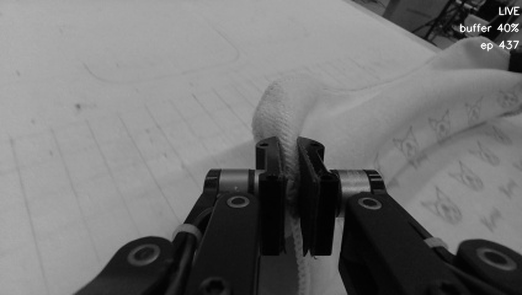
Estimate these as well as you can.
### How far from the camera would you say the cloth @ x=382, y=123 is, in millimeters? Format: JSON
{"answer_mm": 168}

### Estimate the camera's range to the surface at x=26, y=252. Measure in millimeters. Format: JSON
{"answer_mm": 120}

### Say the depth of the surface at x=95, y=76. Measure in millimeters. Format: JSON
{"answer_mm": 211}

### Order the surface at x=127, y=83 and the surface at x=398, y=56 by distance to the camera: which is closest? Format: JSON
{"answer": "surface at x=127, y=83"}

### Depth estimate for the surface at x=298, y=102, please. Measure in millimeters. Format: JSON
{"answer_mm": 137}

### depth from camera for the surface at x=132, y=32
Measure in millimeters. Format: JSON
{"answer_mm": 268}

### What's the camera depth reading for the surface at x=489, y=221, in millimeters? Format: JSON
{"answer_mm": 192}

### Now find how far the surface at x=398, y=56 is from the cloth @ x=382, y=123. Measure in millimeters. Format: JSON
{"answer_mm": 277}

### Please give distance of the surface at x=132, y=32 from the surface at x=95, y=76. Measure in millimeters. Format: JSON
{"answer_mm": 83}

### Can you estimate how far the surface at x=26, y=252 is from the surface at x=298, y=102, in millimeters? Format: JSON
{"answer_mm": 145}

